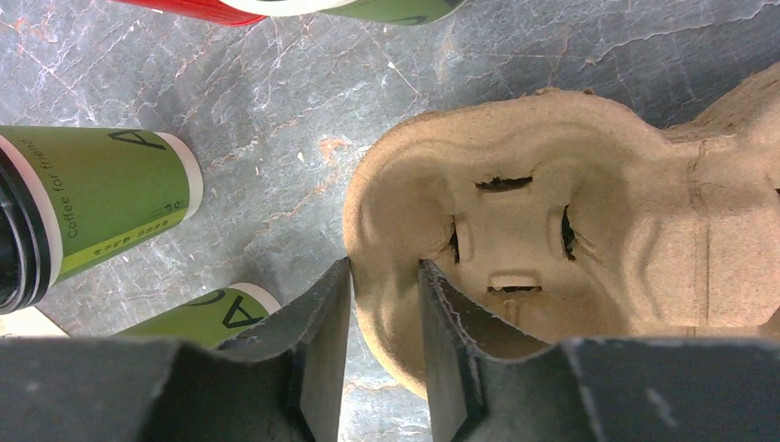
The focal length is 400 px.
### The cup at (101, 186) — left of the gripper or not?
yes

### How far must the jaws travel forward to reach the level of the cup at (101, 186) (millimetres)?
The cup at (101, 186): 54 mm.

